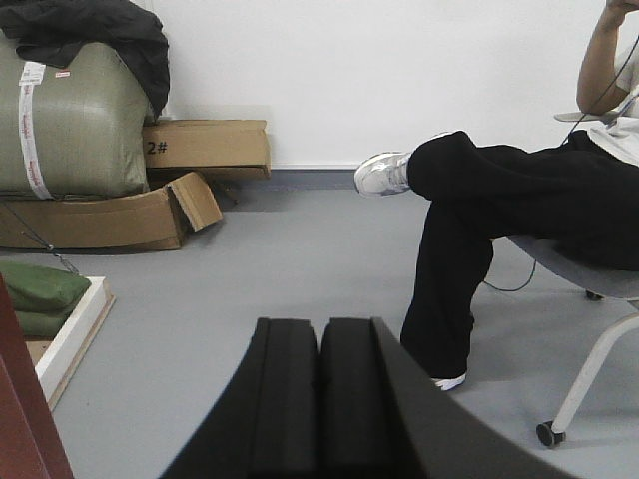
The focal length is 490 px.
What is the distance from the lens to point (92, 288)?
1.52 m

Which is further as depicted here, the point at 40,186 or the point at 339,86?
the point at 339,86

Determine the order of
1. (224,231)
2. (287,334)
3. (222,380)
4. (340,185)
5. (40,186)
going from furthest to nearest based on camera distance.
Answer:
(340,185) > (224,231) > (40,186) > (222,380) > (287,334)

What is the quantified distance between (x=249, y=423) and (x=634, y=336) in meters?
1.70

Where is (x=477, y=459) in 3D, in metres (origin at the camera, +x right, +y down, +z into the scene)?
(0.022, 0.033, 0.070)

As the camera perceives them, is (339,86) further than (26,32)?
Yes

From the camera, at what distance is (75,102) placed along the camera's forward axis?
5.597ft

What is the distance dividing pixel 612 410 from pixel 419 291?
0.56 metres

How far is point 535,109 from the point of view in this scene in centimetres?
222.9

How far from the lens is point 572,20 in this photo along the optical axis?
2.04 meters

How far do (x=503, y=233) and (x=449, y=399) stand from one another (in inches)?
41.25

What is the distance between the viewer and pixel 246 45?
6.855ft

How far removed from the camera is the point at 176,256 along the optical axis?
187.2 cm

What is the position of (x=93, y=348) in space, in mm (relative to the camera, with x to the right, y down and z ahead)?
(-645, 355, 1430)

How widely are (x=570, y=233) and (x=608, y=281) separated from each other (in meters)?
0.21

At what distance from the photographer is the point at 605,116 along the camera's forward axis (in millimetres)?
1209

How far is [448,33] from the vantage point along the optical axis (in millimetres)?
2068

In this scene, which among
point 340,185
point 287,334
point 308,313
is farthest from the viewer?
point 340,185

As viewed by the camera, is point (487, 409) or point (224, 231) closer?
point (487, 409)

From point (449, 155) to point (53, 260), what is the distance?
4.962 feet

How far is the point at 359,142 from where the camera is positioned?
2.30m

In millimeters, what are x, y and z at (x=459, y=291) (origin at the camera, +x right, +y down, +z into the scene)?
(326, 155, 1150)

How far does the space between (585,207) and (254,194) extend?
1.74 meters
